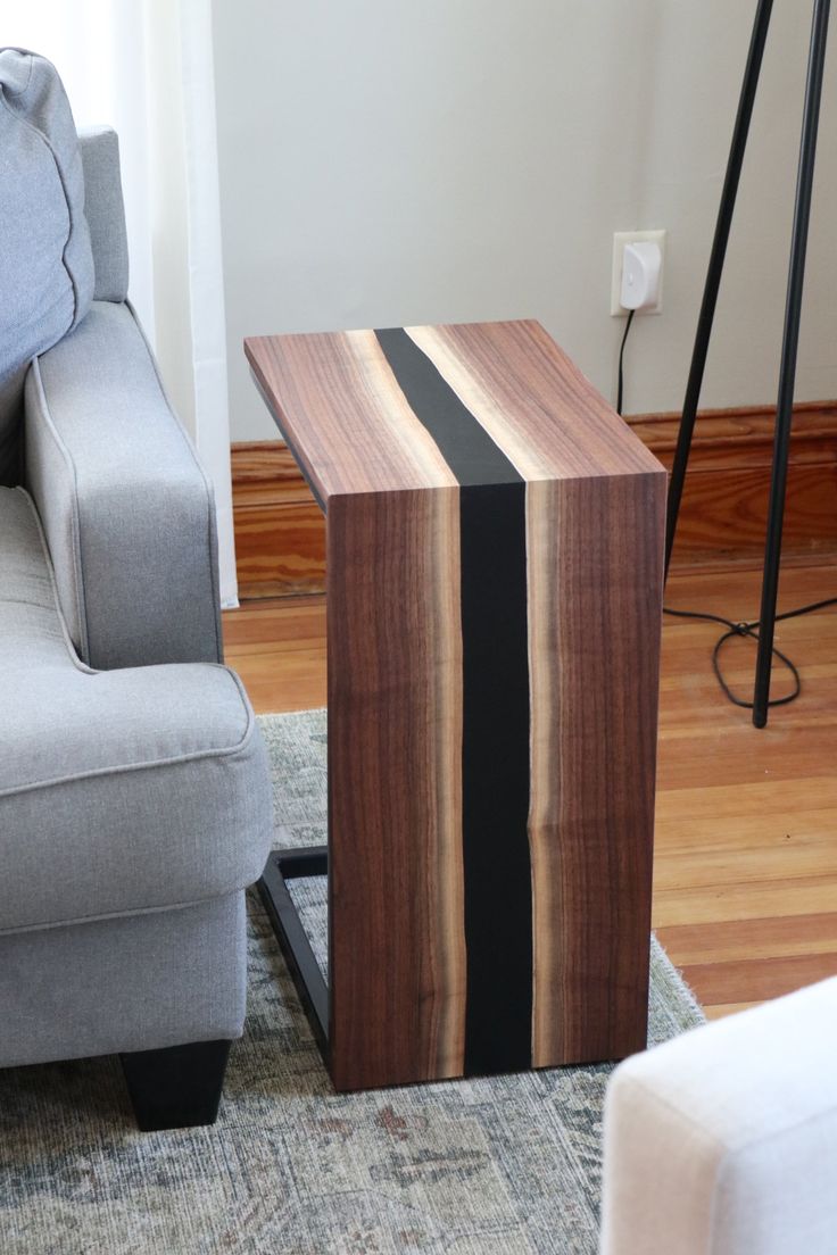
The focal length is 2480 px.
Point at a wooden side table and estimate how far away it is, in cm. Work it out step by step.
Pixel: (478, 698)
Edge pixels: (460, 327), (491, 1069)
Size in pixels = sqrt((491 - 460)**2 + (1069 - 327)**2) = 743 px
Physical size ~ 69.0 cm
Depth = focal length * physical size / size in pixels = 2480 * 69.0 / 743 = 230.3 cm
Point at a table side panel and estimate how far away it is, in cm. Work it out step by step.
Pixel: (392, 789)
Edge pixels: (392, 493), (398, 1081)
Size in pixels = sqrt((398 - 392)**2 + (1081 - 493)**2) = 588 px
Physical size ~ 54.1 cm
Depth = focal length * physical size / size in pixels = 2480 * 54.1 / 588 = 228.2 cm
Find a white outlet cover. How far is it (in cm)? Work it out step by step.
Pixel: (618, 266)
Edge pixels: (626, 314), (640, 231)
Size in pixels = sqrt((640 - 626)**2 + (314 - 231)**2) = 84 px
Physical size ~ 12.0 cm
Depth = focal length * physical size / size in pixels = 2480 * 12.0 / 84 = 354.3 cm
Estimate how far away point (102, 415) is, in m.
2.46
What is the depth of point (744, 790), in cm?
301.5
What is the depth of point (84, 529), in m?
2.26
